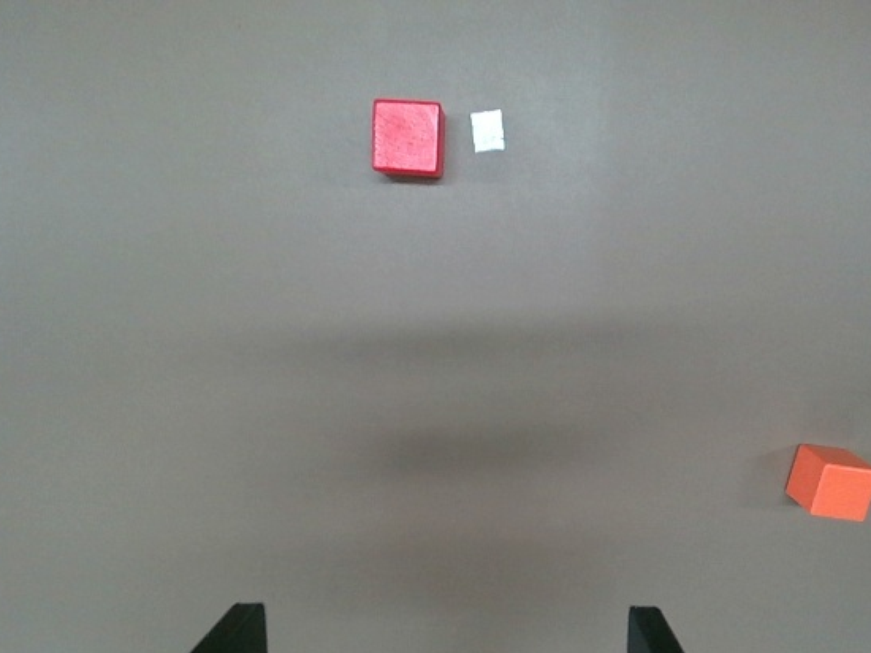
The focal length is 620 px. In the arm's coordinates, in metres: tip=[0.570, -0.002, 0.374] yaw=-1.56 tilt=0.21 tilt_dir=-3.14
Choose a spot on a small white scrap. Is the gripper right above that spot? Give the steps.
Small white scrap: at (488, 132)
Going straight down, the gripper lands at: (475, 330)
Offset right in the image ≈ 0.015 m
Offset up in the image ≈ 0.159 m
Image right, in the arm's axes = (cos(yaw), sin(yaw)) = (cos(-1.56), sin(-1.56)) = (0.011, -1.000)
Image up, in the arm's axes = (-sin(yaw), cos(yaw)) = (1.000, 0.011)
Move = offset right × image right + offset up × image up = 0.015 × (0.011, -1.000) + 0.159 × (1.000, 0.011) = (0.159, -0.013) m
New position = tip + move = (0.570, -0.002) + (0.159, -0.013) = (0.729, -0.015) m
Length of the move = √(0.159² + (-0.013)²) = 0.160 m
Lined up (within 0.02 m)? 0.160 ≥ 0.02, so no
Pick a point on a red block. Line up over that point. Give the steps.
Red block: at (407, 137)
Going straight down, the gripper lands at: (475, 330)
Offset right in the image ≈ -0.044 m
Offset up in the image ≈ 0.152 m
Image right, in the arm's axes = (cos(yaw), sin(yaw)) = (cos(-1.56), sin(-1.56)) = (0.011, -1.000)
Image up, in the arm's axes = (-sin(yaw), cos(yaw)) = (1.000, 0.011)
Move = offset right × image right + offset up × image up = -0.044 × (0.011, -1.000) + 0.152 × (1.000, 0.011) = (0.152, 0.046) m
New position = tip + move = (0.570, -0.002) + (0.152, 0.046) = (0.722, 0.044) m
Length of the move = √(0.152² + 0.046²) = 0.159 m
Lined up already (within 0.02 m)? 0.159 ≥ 0.02, so no
